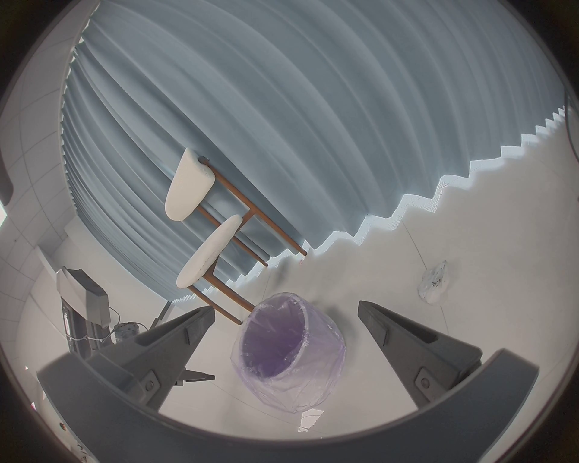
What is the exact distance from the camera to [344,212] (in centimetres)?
62.3

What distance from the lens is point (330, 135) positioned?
471 millimetres

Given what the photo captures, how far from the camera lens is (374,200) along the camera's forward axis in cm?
57.4

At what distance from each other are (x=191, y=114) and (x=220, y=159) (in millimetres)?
230

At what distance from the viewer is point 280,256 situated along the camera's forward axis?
1.033 m

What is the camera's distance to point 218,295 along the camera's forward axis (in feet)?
4.219

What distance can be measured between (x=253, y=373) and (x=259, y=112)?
28.05 inches

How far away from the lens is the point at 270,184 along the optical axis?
2.110 feet

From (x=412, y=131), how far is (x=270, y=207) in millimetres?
660

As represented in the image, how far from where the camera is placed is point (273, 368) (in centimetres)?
26.6

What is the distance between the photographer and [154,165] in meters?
0.693

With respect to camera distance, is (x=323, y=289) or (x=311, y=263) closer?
(x=323, y=289)

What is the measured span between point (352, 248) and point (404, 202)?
1.047 feet

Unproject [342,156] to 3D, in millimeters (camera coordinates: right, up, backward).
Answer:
(194, 272, -517)

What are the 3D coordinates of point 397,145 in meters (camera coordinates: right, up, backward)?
(0.384, 0.305, -0.443)

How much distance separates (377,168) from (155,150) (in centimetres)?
107.5

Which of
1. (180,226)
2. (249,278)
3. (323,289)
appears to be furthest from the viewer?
(249,278)

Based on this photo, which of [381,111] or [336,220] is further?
[336,220]

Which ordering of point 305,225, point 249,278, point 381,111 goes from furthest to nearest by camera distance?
point 249,278
point 305,225
point 381,111

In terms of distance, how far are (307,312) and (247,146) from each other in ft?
2.012

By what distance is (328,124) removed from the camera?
0.432 m

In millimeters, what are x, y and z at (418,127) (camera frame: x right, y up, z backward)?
(415, 334, -348)
